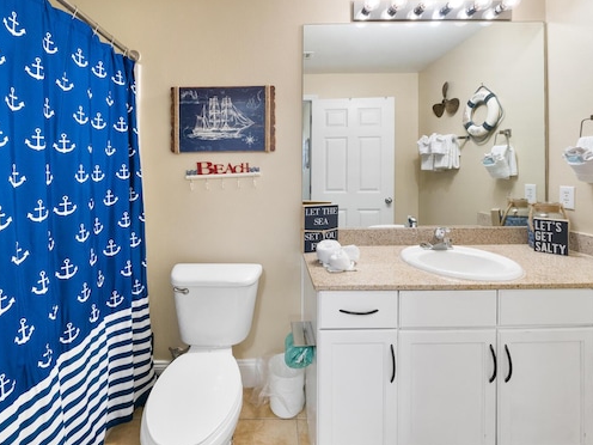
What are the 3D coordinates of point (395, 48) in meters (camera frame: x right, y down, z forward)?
(0.54, -0.97, 2.04)

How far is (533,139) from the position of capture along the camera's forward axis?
2.09 metres

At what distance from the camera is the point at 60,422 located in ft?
4.14

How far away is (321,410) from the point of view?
144 cm

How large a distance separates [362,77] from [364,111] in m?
0.19

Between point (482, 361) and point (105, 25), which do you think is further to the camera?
point (105, 25)

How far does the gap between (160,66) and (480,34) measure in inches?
70.8

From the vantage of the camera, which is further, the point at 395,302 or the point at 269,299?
the point at 269,299

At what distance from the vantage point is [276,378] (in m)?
1.88

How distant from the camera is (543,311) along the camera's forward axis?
4.78 feet

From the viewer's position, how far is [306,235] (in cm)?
195

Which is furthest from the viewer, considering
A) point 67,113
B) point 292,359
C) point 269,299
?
point 269,299

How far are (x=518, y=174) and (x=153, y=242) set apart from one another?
6.98 feet

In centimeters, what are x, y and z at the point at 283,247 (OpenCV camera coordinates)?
(-8, 15, 208)

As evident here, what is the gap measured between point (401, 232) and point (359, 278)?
0.71 metres

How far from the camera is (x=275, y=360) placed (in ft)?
6.55

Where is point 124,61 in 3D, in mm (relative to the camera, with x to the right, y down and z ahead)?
(-886, -826, 1783)

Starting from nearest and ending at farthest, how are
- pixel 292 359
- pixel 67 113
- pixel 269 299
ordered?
pixel 67 113 → pixel 292 359 → pixel 269 299

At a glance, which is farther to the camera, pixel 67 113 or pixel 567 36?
pixel 567 36

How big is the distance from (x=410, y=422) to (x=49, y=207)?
1.63 meters

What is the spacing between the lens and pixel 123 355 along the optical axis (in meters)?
1.71

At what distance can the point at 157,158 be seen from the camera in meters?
2.01

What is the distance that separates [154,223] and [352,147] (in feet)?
4.01
